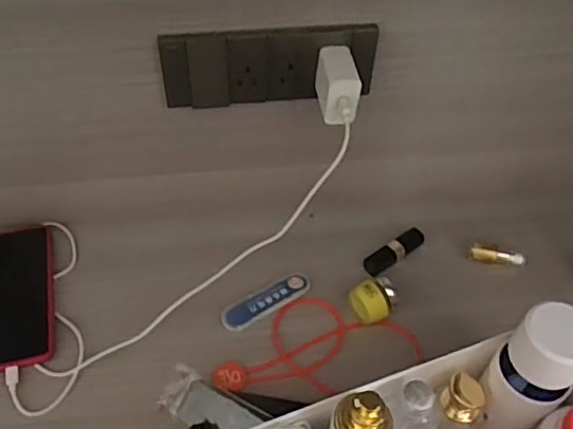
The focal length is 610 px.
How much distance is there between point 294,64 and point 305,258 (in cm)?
21.0

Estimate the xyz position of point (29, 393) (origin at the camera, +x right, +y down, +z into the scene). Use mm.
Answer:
(-234, 163, 555)

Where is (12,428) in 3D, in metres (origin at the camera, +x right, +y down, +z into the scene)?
(-0.243, 0.190, 0.540)

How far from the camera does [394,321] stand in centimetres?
62.5

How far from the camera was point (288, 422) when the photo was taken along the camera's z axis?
17.68 inches

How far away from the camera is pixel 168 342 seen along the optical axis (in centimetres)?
58.9

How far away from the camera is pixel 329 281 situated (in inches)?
25.39

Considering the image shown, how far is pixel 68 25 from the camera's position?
23.13 inches

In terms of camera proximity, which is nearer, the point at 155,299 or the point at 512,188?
the point at 155,299

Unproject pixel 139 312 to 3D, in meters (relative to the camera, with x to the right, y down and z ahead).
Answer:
(-0.150, 0.099, 0.620)

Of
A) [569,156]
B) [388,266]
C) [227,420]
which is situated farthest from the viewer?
[569,156]

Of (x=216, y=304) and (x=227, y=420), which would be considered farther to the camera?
(x=216, y=304)

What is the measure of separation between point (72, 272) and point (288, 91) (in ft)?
0.967

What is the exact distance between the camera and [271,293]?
63.2 centimetres

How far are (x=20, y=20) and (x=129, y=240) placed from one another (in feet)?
0.820

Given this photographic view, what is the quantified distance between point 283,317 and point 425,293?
0.155 metres

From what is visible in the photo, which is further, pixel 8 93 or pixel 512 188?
pixel 512 188

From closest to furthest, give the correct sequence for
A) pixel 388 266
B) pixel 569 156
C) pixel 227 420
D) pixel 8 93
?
pixel 227 420 < pixel 8 93 < pixel 388 266 < pixel 569 156

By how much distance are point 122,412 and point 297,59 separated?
0.359 metres

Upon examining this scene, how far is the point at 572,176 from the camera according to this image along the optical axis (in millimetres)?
742

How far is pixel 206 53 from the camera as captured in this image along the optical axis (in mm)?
534

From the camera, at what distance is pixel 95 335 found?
0.595 metres

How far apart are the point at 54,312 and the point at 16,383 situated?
0.076m
